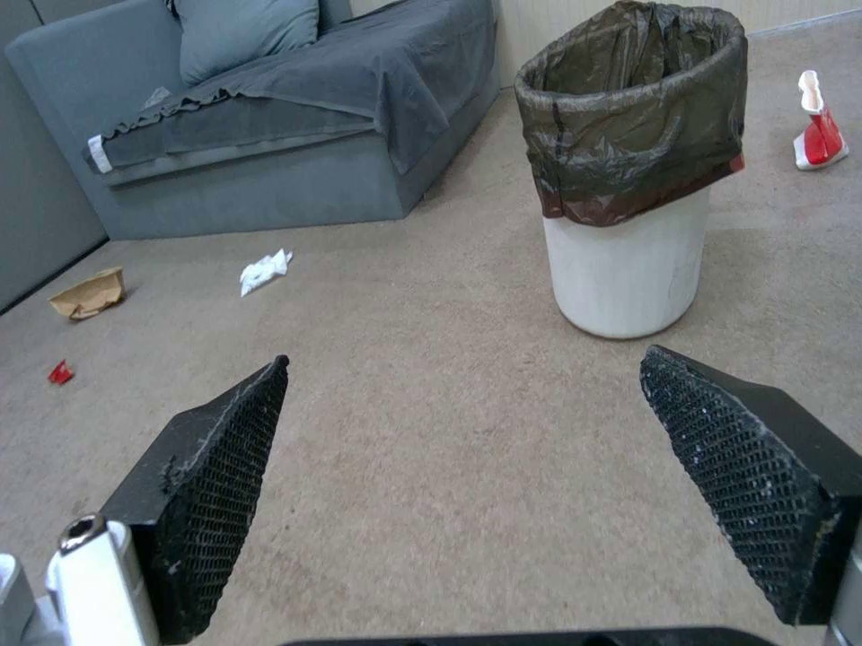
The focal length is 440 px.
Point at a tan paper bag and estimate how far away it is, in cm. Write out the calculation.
Position in the image: (87, 292)
Edges: (58, 313), (122, 281)
Size in pixels = sqrt((122 - 58)^2 + (313 - 281)^2) = 72 px
True size: about 18.8 cm
Depth = focal length * true size / size in pixels = 440 * 18.8 / 72 = 114.9 cm
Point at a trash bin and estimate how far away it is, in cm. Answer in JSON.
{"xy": [628, 170], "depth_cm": 46.2}
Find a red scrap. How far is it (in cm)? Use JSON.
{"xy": [60, 371], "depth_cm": 101.4}
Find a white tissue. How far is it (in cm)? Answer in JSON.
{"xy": [265, 270], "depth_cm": 107.7}
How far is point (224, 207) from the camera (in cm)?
132.7
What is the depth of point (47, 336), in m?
1.207
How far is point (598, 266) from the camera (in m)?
0.554
